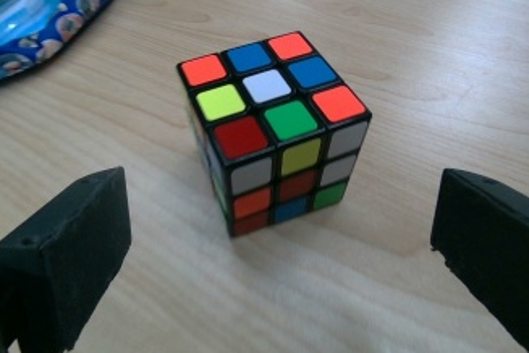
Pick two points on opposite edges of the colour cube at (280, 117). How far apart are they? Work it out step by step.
Physical span ≈ 7.4 cm
Edges: (255, 43), (311, 209)
Span in the image = √((311 − 255)² + (209 − 43)²) = 175 px
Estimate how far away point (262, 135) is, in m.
0.116
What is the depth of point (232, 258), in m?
0.150
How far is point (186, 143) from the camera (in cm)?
18.8
